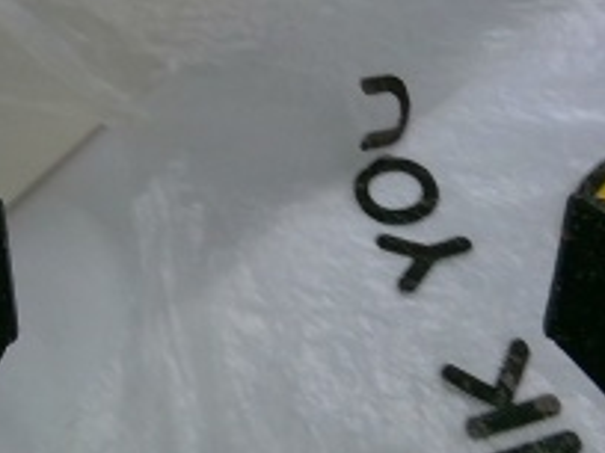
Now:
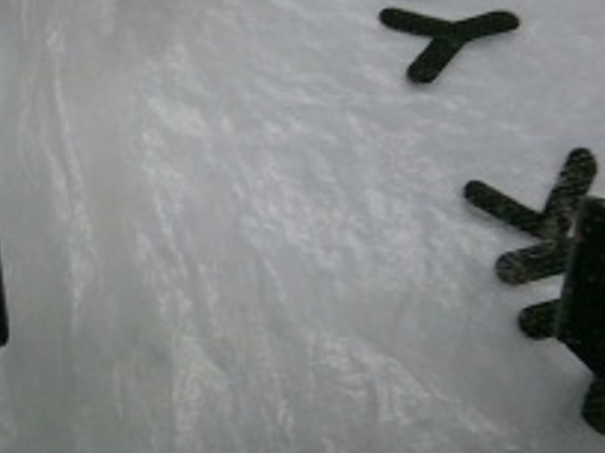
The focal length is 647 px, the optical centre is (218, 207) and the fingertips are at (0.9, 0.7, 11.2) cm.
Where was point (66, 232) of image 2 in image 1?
[183, 413]
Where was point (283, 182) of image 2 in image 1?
[318, 367]
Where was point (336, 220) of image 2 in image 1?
[356, 394]
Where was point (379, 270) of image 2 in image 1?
[387, 431]
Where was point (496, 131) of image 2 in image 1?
[460, 327]
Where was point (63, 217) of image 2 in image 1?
[180, 403]
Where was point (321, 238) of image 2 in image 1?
[347, 408]
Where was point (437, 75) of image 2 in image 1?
[417, 285]
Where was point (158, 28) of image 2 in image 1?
[230, 255]
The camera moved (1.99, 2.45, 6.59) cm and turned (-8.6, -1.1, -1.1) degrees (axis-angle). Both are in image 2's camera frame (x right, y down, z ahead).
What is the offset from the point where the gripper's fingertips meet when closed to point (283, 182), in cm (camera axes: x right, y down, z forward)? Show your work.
In image 1: (318, 367)
Lens distortion: small
With the camera's turn undone = (318, 367) rotated by (8.6, 1.1, 1.1) degrees = (326, 269)
Disparity in y = 269 - 182 = 87 px
Pixels from centre = 269 - 207 = 62 px
Depth = (focal length · move down - pixels from centre · move ahead) / disparity = (647 · 2.45 - 62 · 6.59) / 87 = (1585.15 - 408.58) / 87 = 1176.57 / 87 = 13.5 cm
Right of the camera = (x - centre x) · depth / focal length = (283 - 218) · 13.5 / 647 = 1.4 cm
Down from the camera = (y - centre y) · depth / focal length = (182 - 207) · 13.5 / 647 = -0.5 cm
From the fingertips = (right, down, depth) - fingertips = (1.4, -0.5, 13.5) - (0.9, 0.7, 11.2) = (0.5, -1.2, 2.3) cm
Between the fingers? no
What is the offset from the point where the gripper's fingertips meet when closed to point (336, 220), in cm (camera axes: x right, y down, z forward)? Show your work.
In image 1: (356, 394)
Lens distortion: small
With the camera's turn undone = (356, 394) rotated by (8.6, 1.1, 1.1) degrees = (362, 296)
Disparity in y = 296 - 220 = 76 px
Pixels from centre = 296 - 207 = 89 px
Depth = (focal length · move down - pixels from centre · move ahead) / disparity = (647 · 2.45 - 89 · 6.59) / 76 = (1585.15 - 586.51) / 76 = 998.64 / 76 = 13.1 cm
Right of the camera = (x - centre x) · depth / focal length = (336 - 218) · 13.1 / 647 = 2.4 cm
Down from the camera = (y - centre y) · depth / focal length = (220 - 207) · 13.1 / 647 = 0.3 cm
From the fingertips = (right, down, depth) - fingertips = (2.4, 0.3, 13.1) - (0.9, 0.7, 11.2) = (1.5, -0.4, 1.9) cm
Between the fingers? no
